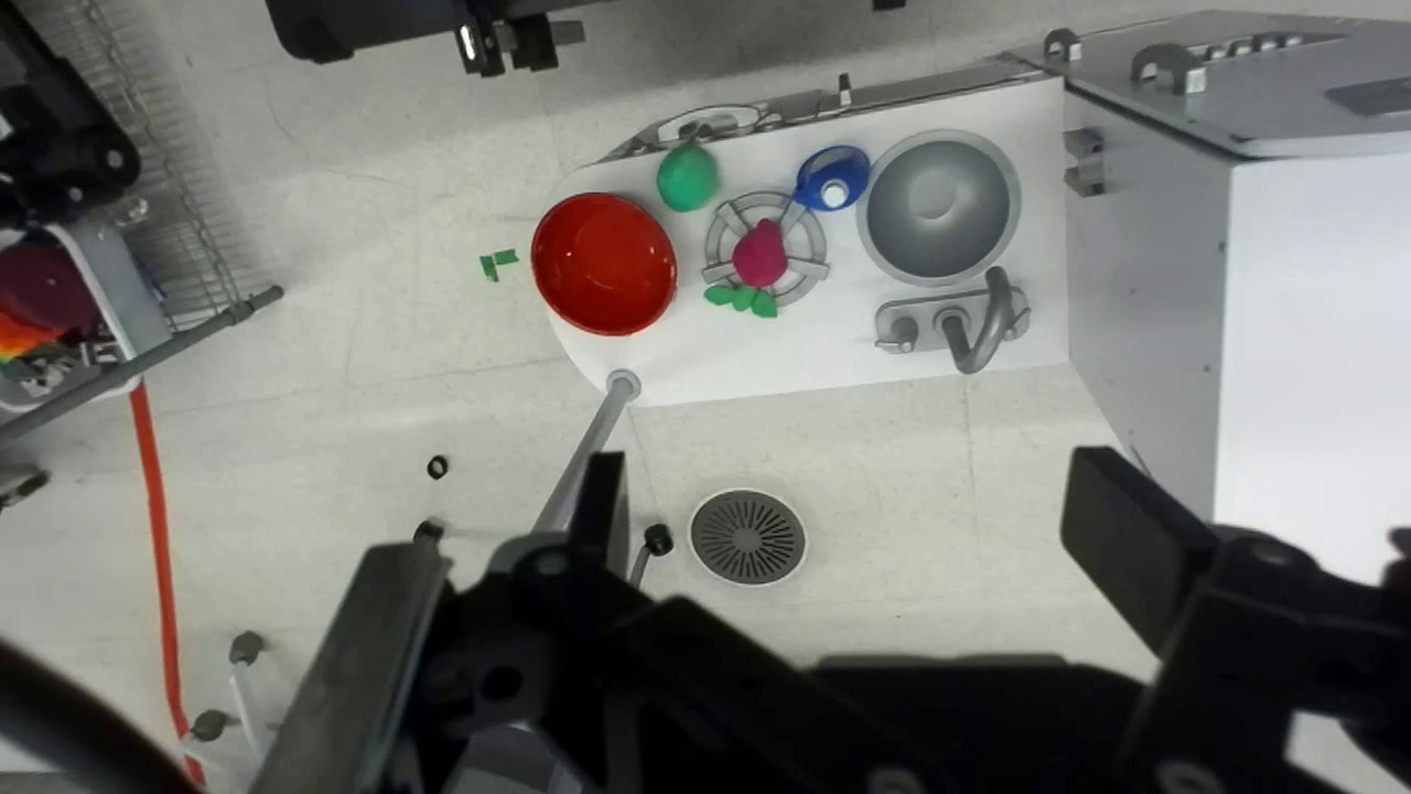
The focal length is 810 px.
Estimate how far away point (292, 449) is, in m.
1.76
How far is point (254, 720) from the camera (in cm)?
212.1
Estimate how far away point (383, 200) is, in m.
1.45
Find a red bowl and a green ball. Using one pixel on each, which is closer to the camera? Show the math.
Red bowl: at (600, 257), depth ≈ 90.7 cm
Green ball: at (688, 174), depth ≈ 81.7 cm
Depths: 81.7 < 90.7
Answer: green ball
